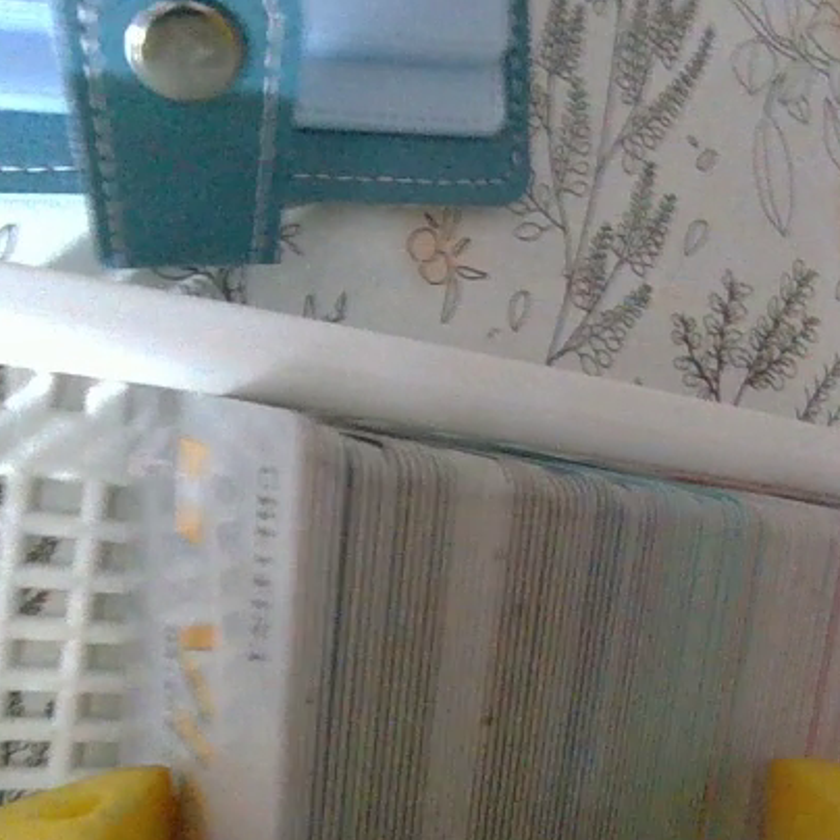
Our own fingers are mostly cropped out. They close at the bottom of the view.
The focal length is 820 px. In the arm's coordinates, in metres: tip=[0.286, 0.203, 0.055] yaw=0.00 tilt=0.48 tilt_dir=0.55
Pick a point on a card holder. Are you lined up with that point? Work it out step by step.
Card holder: pixel (387, 98)
Where the gripper would land: (471, 801)
Gap right in the picture: about 0.005 m (measured in the arm's xy plane; from this camera angle, the point appears left of the landing spot)
Gap up in the picture: about 0.085 m
Picture right, in the arm's axes = (cos(yaw), sin(yaw)) = (cos(0.00), sin(0.00)) = (1.000, 0.000)
Picture up, in the arm's axes = (-sin(yaw), cos(yaw)) = (0.000, 1.000)
Move = gap right * picture right + gap up * picture up = 0.005 * (1.000, 0.000) + 0.085 * (0.000, 1.000) = (0.005, 0.085) m
Goal = tip + move = (0.286, 0.203) + (0.005, 0.085) = (0.291, 0.288) m
Length of the move = sqrt(0.005^2 + 0.085^2) = 0.085 m
Lined up (within 0.02 m)? 0.085 >= 0.02, so no
